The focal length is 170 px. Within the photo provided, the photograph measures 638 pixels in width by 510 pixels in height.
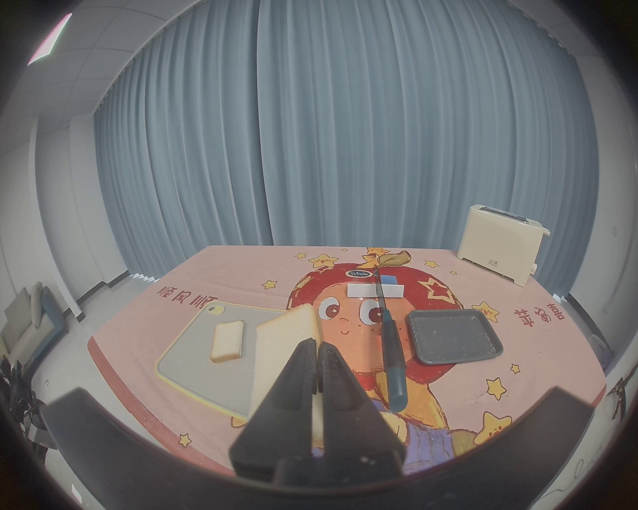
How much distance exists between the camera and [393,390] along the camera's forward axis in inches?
5.54

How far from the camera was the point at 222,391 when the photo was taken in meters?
0.177

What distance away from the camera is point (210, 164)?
1007 mm

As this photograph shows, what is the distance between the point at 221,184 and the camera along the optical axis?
107.0 cm

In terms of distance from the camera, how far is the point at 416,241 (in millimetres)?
1003

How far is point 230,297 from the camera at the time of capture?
365mm

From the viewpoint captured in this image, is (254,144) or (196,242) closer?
(254,144)

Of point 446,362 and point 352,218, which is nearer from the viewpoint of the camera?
point 446,362

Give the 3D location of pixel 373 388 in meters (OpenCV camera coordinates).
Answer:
(0.070, 0.171, 0.182)

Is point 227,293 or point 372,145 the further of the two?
point 372,145

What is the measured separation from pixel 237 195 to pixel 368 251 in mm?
970

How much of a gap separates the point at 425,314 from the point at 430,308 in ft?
0.128

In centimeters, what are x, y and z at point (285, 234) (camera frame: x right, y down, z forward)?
(-21.9, -14.0, 112.8)

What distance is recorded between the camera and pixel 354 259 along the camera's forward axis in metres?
0.492

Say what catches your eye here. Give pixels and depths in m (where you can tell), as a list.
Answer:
- dark tray (454, 336): 0.220 m
- toaster (501, 242)
- bread (283, 346): 0.097 m
- white block (362, 291): 0.341 m

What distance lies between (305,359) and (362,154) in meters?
1.001

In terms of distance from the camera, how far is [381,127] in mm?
753

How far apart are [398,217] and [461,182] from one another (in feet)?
1.514
